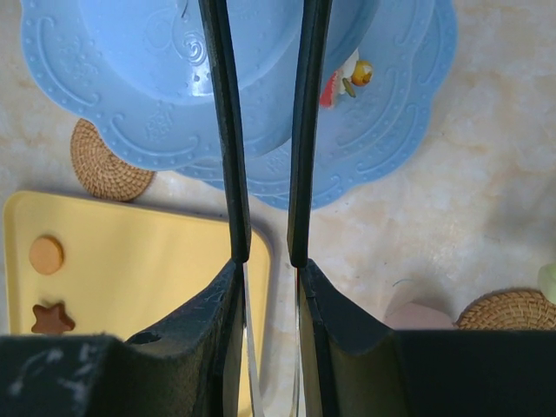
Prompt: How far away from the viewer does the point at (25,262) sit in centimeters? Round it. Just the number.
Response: 43

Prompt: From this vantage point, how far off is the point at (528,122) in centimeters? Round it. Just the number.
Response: 30

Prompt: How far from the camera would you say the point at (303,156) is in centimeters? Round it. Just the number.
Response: 12

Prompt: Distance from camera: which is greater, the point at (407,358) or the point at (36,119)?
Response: point at (36,119)

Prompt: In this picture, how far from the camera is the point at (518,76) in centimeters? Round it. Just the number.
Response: 30

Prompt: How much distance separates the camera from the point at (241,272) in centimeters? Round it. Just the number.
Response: 13

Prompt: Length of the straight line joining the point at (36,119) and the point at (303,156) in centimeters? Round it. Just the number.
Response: 40

